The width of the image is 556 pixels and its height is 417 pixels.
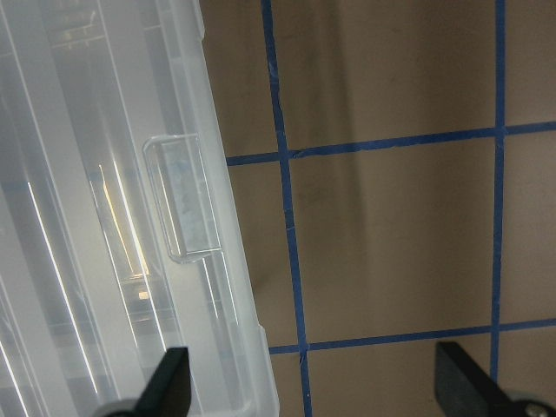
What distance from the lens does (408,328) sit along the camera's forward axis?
19.45 inches

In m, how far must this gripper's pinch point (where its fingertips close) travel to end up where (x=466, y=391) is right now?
0.059

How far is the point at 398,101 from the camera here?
0.431 meters

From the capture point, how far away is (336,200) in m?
0.455

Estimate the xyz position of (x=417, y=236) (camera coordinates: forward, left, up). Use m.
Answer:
(0.466, -0.156, -0.036)

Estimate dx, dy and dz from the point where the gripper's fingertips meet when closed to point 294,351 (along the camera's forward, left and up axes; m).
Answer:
(0.340, -0.003, -0.121)

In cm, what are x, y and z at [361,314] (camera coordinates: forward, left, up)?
(48.9, -9.6, -13.2)

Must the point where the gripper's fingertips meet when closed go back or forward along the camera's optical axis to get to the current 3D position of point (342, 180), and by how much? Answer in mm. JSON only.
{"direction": "forward", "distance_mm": 291}

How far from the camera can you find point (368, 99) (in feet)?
1.411

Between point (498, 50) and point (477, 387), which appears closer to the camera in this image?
point (477, 387)

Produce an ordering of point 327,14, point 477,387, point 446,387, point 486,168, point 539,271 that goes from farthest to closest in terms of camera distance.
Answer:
1. point 539,271
2. point 486,168
3. point 327,14
4. point 446,387
5. point 477,387

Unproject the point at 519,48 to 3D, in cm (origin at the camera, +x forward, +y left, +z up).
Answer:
(41.8, -24.7, 16.5)

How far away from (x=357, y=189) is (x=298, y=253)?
10.0cm

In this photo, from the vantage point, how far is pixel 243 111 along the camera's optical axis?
43.2 cm

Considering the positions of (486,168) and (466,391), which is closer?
(466,391)

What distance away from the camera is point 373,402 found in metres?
0.519

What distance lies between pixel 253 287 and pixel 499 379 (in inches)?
13.28

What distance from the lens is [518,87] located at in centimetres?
42.8

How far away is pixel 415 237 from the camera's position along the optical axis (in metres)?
0.466

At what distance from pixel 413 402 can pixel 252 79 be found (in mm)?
448

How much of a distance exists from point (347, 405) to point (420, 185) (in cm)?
29.8

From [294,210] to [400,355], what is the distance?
0.231 meters

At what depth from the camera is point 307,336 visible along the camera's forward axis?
49.5 cm

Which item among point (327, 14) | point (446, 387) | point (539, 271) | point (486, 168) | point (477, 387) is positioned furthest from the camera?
point (539, 271)

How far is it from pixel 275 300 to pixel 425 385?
0.225 m

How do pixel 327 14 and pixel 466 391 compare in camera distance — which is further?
pixel 327 14

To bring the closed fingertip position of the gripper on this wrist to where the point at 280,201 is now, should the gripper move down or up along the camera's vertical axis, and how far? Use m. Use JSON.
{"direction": "up", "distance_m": 0.065}
